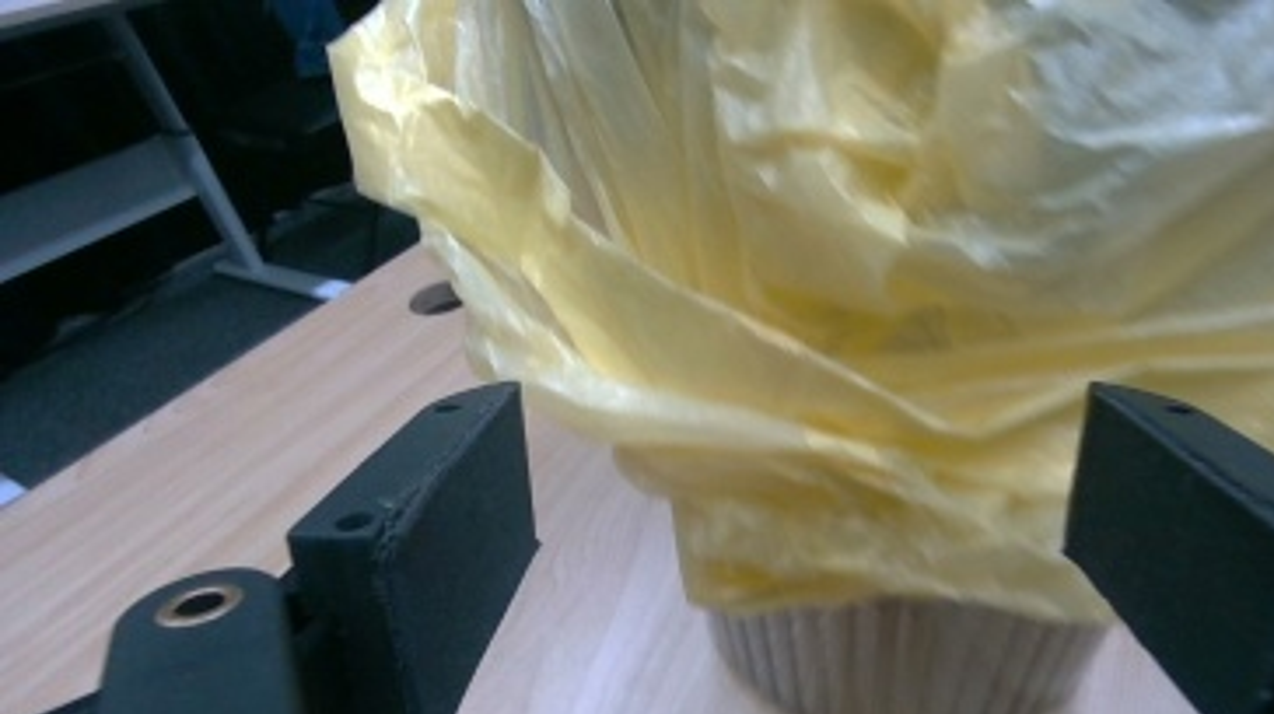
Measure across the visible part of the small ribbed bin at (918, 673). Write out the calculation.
Actual span ≈ 12.3 cm
Edge pixels: (736, 673), (1079, 673)
Span in pixels = 1079 − 736 = 343 px
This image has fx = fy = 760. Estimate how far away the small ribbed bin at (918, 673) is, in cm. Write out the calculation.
Depth = focal length × actual span ÷ span in pixels = 760 × 12.3 ÷ 343 = 27.3 cm
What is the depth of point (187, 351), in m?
1.756
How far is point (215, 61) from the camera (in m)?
1.782
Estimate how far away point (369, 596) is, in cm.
6.7
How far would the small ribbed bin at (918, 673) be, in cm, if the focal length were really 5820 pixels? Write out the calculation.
Depth = focal length × actual span ÷ span in pixels = 5820 × 12.3 ÷ 343 = 208.7 cm
